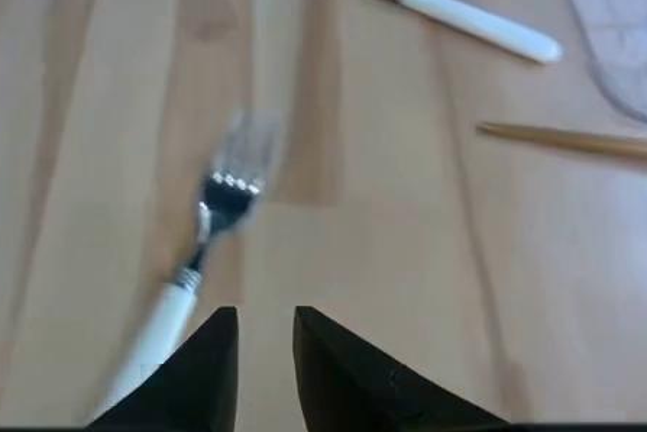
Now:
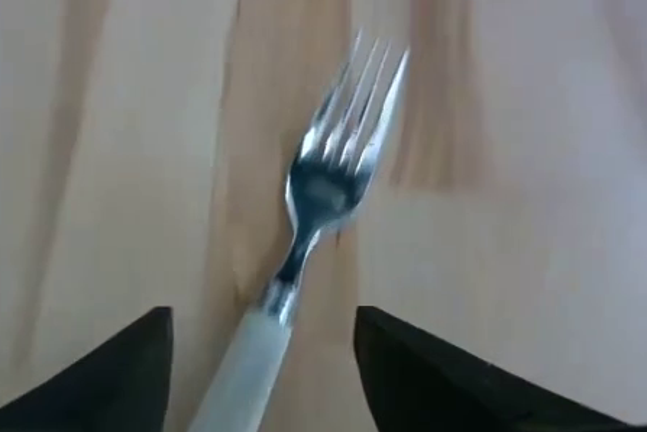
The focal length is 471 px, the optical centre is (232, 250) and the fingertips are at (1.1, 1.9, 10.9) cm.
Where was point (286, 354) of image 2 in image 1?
[192, 314]
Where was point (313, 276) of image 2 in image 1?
[213, 263]
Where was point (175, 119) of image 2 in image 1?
[123, 155]
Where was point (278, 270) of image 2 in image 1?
[190, 260]
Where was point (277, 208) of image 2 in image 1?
[191, 214]
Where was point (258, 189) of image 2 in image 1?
[179, 199]
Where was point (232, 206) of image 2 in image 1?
[160, 211]
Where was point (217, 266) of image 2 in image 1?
[148, 254]
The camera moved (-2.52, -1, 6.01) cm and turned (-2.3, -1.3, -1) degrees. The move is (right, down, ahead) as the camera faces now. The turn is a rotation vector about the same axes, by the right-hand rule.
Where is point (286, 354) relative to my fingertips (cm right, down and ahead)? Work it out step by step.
In image 1: (192, 314)
Lens distortion: small
Without the rotation = (192, 314) rotated by (2.3, 1.3, 1) degrees = (202, 294)
Parallax in x = 202 − 286 = -84 px
Pixels from centre = 202 − 232 = -30 px
Depth = (focal length × move right − pixels from centre × move ahead) / parallax = (471 × (-2.52) − (-30) × 6.01) / (-84) = (-1186.92 − (-180.3)) / (-84) = -1006.62 / (-84) = 12.0 cm
Right of the camera = (x − centre x) × depth / focal length = (286 − 232) × 12.0 / 471 = 1.4 cm
Down from the camera = (y − centre y) × depth / focal length = (354 − 250) × 12.0 / 471 = 2.6 cm
From the fingertips = (right, down, depth) − fingertips = (1.4, 2.6, 12.0) − (1.1, 1.9, 10.9) = (0.3, 0.7, 1.1) cm
Would the fingertips close on that exact spot? maybe
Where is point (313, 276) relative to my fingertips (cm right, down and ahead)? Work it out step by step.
In image 1: (213, 263)
Lens distortion: small
Without the rotation = (213, 263) rotated by (2.3, 1.3, 1) degrees = (224, 244)
Parallax in x = 224 − 313 = -89 px
Pixels from centre = 224 − 232 = -8 px
Depth = (focal length × move right − pixels from centre × move ahead) / parallax = (471 × (-2.52) − (-8) × 6.01) / (-89) = (-1186.92 − (-48.08)) / (-89) = -1138.84 / (-89) = 12.8 cm
Right of the camera = (x − centre x) × depth / focal length = (313 − 232) × 12.8 / 471 = 2.2 cm
Down from the camera = (y − centre y) × depth / focal length = (276 − 250) × 12.8 / 471 = 0.7 cm
From the fingertips = (right, down, depth) − fingertips = (2.2, 0.7, 12.8) − (1.1, 1.9, 10.9) = (1.1, -1.2, 1.9) cm
Would the fingertips close on that exact spot? no
